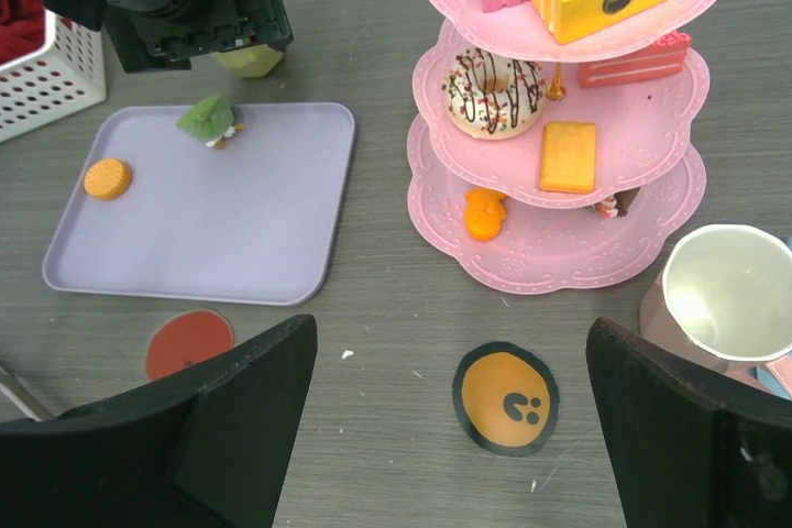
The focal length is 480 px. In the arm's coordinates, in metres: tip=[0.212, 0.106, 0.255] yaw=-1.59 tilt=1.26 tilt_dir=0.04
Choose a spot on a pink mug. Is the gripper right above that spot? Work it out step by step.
Pink mug: pixel (729, 299)
Where the gripper would land: (505, 408)
Gap right in the image ≈ 0.167 m
Gap up in the image ≈ 0.070 m
Image right, in the arm's axes = (cos(yaw), sin(yaw)) = (cos(-1.59), sin(-1.59)) = (-0.019, -1.000)
Image up, in the arm's axes = (-sin(yaw), cos(yaw)) = (1.000, -0.019)
Move = gap right × image right + gap up × image up = 0.167 × (-0.019, -1.000) + 0.070 × (1.000, -0.019) = (0.067, -0.168) m
Goal = tip + move = (0.212, 0.106) + (0.067, -0.168) = (0.279, -0.062) m
Length of the move = √(0.067² + (-0.168)²) = 0.181 m
Lined up (within 0.02 m)? 0.181 ≥ 0.02, so no
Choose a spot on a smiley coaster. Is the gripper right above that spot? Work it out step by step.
Smiley coaster: pixel (506, 396)
Where the gripper would land: (505, 408)
Gap right in the image ≈ 0.001 m
Gap up in the image ≈ 0.010 m
Image right, in the arm's axes = (cos(yaw), sin(yaw)) = (cos(-1.59), sin(-1.59)) = (-0.019, -1.000)
Image up, in the arm's axes = (-sin(yaw), cos(yaw)) = (1.000, -0.019)
Move = gap right × image right + gap up × image up = 0.001 × (-0.019, -1.000) + 0.010 × (1.000, -0.019) = (0.010, -0.001) m
Goal = tip + move = (0.212, 0.106) + (0.010, -0.001) = (0.222, 0.105) m
Length of the move = √(0.010² + (-0.001)²) = 0.010 m
Lined up (within 0.02 m)? 0.010 < 0.02, so yes
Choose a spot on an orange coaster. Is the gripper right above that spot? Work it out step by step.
Orange coaster: pixel (193, 338)
Where the gripper would land: (505, 408)
Gap right in the image ≈ -0.286 m
Gap up in the image ≈ 0.067 m
Image right, in the arm's axes = (cos(yaw), sin(yaw)) = (cos(-1.59), sin(-1.59)) = (-0.019, -1.000)
Image up, in the arm's axes = (-sin(yaw), cos(yaw)) = (1.000, -0.019)
Move = gap right × image right + gap up × image up = -0.286 × (-0.019, -1.000) + 0.067 × (1.000, -0.019) = (0.072, 0.285) m
Goal = tip + move = (0.212, 0.106) + (0.072, 0.285) = (0.284, 0.391) m
Length of the move = √(0.072² + 0.285²) = 0.294 m
Lined up (within 0.02 m)? 0.294 ≥ 0.02, so no
